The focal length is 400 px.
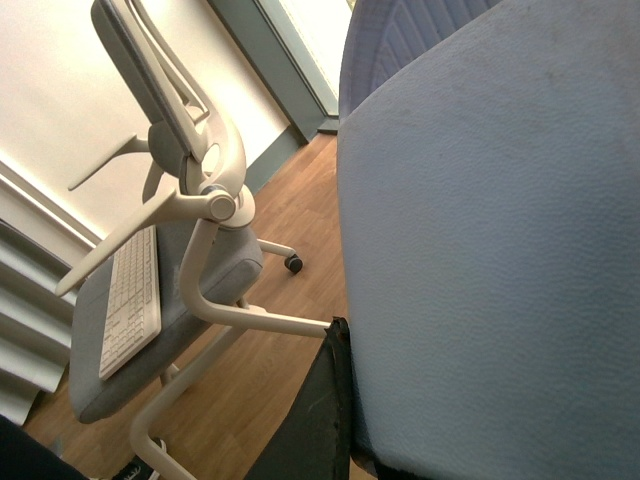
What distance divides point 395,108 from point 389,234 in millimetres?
24

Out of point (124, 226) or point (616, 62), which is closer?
point (616, 62)

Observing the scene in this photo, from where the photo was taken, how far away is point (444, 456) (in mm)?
62

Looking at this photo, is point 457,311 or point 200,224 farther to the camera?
point 200,224

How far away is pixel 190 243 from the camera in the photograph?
56.7 centimetres

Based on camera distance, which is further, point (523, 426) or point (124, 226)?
point (124, 226)

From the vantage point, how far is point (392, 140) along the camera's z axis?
7.5cm

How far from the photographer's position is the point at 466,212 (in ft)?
0.212

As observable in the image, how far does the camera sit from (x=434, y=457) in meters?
0.063

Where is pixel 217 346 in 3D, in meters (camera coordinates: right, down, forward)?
(-0.193, 0.191, 0.755)

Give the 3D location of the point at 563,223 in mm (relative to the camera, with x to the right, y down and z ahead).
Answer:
(37, -3, 60)

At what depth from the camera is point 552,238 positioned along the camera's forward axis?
6.1 centimetres

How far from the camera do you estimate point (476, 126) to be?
65mm

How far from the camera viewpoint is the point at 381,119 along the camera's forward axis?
3.07 inches

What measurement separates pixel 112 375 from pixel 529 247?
0.692 metres

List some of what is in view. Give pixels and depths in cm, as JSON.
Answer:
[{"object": "keyboard", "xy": [130, 300], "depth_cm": 69.8}, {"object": "pale blue slide", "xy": [490, 250], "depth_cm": 6.3}, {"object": "office chair", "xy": [190, 200], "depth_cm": 51.8}]

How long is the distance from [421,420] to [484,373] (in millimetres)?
13

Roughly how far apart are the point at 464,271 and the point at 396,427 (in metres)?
0.029
